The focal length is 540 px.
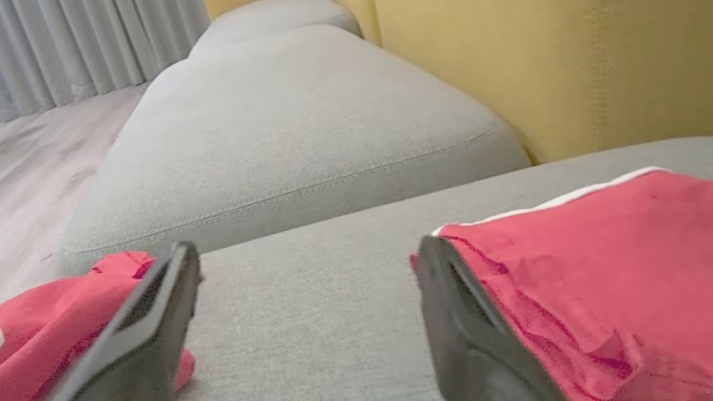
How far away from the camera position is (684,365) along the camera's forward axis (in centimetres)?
17.9

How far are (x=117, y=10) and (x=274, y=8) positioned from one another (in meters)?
1.72

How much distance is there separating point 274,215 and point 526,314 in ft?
1.31

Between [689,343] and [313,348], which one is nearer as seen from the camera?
[689,343]

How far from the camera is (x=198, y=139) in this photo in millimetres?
707

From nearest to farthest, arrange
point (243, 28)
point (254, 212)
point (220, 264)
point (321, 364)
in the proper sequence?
point (321, 364) < point (220, 264) < point (254, 212) < point (243, 28)

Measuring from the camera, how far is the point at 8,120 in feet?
11.23

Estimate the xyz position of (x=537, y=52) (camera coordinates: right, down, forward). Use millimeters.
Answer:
(189, -155, 596)

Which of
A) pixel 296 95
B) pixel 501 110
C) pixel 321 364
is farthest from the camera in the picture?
pixel 296 95

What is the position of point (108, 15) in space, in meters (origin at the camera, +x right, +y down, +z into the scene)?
(-1.567, -1.169, 3.310)

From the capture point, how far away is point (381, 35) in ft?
5.00

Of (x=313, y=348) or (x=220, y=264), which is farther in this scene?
(x=220, y=264)

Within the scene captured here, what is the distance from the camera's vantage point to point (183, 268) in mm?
96

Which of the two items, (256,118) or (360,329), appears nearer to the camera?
(360,329)

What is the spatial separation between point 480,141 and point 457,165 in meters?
0.04

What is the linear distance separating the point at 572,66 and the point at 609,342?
0.43 meters

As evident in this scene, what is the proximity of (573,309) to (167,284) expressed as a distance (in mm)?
164

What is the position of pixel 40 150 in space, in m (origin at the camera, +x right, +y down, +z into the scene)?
(-1.507, -0.241, 2.451)

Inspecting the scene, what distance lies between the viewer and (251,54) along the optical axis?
120.9 centimetres

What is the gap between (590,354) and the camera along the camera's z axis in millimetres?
190

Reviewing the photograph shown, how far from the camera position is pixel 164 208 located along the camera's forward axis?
0.59 meters

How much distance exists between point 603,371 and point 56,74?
3905 millimetres

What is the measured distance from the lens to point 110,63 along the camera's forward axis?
3414 millimetres
